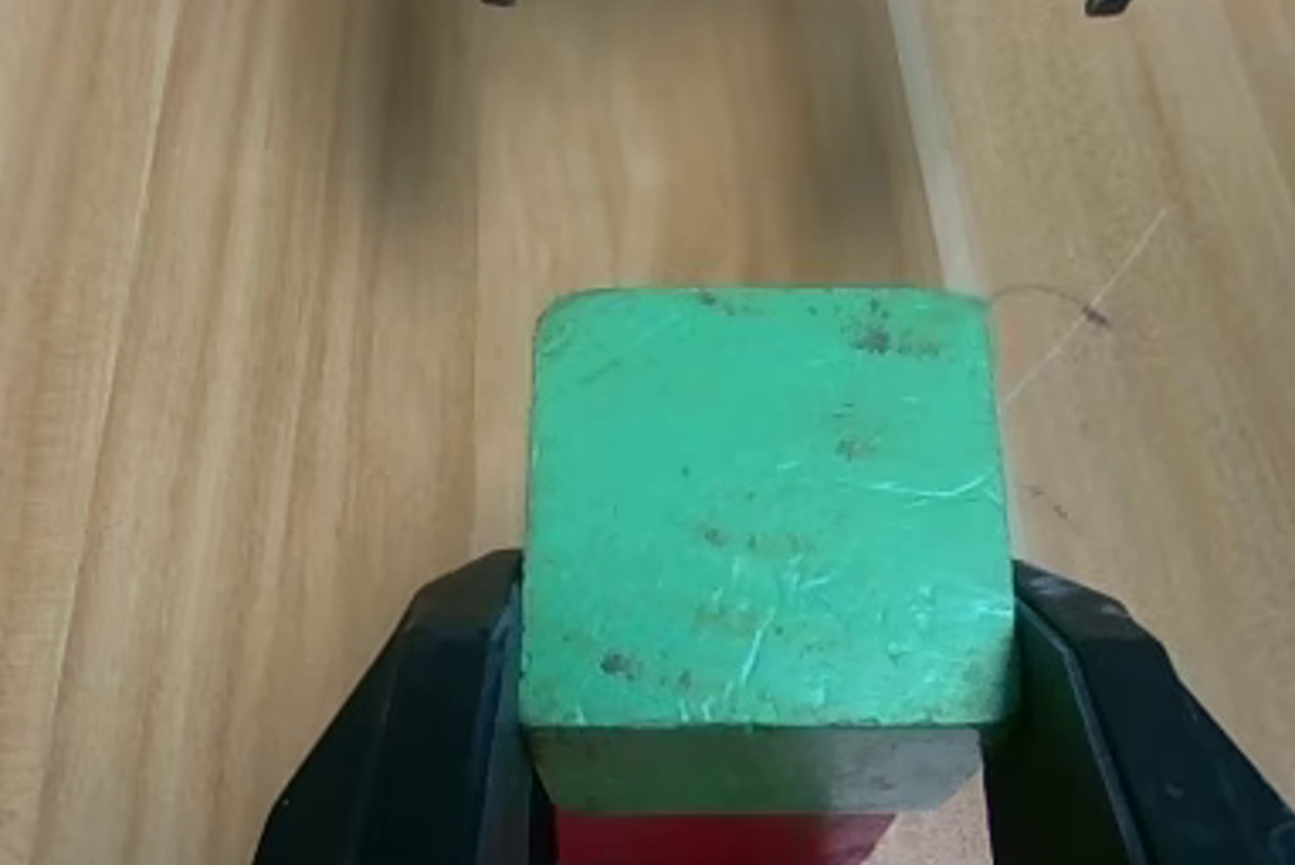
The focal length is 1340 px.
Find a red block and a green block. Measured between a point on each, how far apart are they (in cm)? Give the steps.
Red block: pixel (605, 853), depth ≈ 14.9 cm
Green block: pixel (771, 581), depth ≈ 10.7 cm
Difference in the image plane ≈ 3.5 cm
Depth difference = 14.9 - 10.7 = 4.2 cm
Straight-line distance = √(difference in the image plane² + depth difference²) = √(3.5² + 4.2²) = 5.5 cm
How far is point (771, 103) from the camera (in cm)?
24.7
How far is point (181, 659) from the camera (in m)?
0.185
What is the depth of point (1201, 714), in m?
0.095
